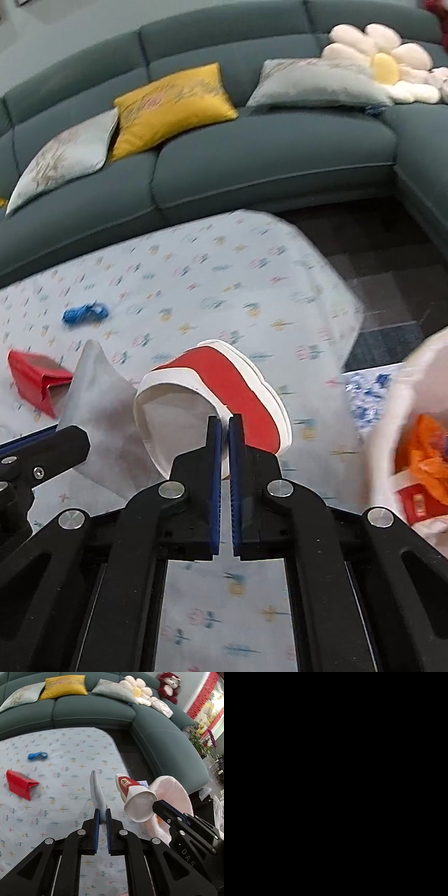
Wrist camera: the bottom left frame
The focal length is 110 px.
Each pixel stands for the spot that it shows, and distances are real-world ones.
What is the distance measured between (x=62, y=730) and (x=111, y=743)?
19.9cm

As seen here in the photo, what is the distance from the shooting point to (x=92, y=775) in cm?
14.6

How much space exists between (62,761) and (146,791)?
0.254 metres

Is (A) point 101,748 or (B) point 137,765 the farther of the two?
(B) point 137,765

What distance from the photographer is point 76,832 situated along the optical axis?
0.075 m

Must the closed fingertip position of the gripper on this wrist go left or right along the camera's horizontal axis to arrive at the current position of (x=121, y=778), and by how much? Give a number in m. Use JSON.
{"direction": "right", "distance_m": 0.028}

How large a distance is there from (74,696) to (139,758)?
873 mm

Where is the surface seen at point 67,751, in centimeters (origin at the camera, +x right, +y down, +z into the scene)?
(-13.9, -10.4, 30.7)

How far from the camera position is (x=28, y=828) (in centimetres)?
17.4

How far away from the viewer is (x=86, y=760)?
31.0 centimetres

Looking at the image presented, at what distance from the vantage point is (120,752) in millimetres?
1027

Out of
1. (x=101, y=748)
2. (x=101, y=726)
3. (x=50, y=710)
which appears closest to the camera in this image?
(x=101, y=748)

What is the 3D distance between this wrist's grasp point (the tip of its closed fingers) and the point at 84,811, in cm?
12.5

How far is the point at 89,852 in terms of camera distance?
6.4 cm

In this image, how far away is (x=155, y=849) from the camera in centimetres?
5.9

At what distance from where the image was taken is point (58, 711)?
553 mm

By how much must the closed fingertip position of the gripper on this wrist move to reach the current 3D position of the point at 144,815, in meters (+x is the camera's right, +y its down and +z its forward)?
(0.061, 0.011, 0.017)

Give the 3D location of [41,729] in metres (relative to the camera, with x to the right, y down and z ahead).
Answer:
(-0.525, -0.421, 0.596)

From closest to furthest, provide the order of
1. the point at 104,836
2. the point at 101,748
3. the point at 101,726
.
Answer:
the point at 104,836 < the point at 101,748 < the point at 101,726

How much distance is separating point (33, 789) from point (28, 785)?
37 millimetres

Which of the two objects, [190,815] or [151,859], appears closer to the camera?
[151,859]

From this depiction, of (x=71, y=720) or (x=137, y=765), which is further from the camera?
(x=137, y=765)

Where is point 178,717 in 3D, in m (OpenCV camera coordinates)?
(0.934, -0.902, 1.029)

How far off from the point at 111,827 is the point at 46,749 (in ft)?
1.079

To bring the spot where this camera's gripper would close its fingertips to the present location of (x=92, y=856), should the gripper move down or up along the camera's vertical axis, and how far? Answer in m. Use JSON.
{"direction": "down", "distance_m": 0.127}

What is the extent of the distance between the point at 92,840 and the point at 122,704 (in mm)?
1035

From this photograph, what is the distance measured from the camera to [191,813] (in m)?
0.328
